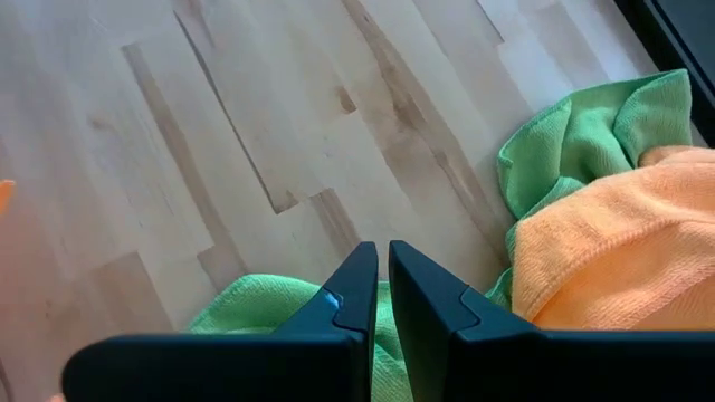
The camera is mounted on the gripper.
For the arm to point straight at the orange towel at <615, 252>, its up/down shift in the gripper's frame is 47 mm down.
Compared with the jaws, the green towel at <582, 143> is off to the right.
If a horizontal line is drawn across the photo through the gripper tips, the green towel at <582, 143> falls above it.
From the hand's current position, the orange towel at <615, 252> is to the right.
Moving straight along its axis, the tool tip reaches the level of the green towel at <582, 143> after 177 mm.
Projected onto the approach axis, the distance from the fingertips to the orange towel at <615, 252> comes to 89 mm.
